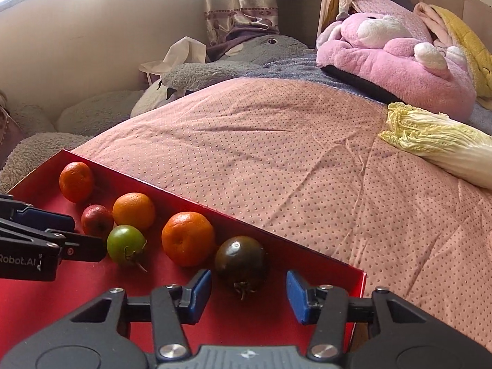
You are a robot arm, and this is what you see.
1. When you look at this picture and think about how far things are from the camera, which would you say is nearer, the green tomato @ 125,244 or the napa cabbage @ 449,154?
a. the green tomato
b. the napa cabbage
a. the green tomato
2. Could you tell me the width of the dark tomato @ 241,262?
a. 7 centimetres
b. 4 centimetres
b. 4 centimetres
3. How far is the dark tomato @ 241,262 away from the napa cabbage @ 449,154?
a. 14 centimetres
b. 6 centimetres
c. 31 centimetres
c. 31 centimetres
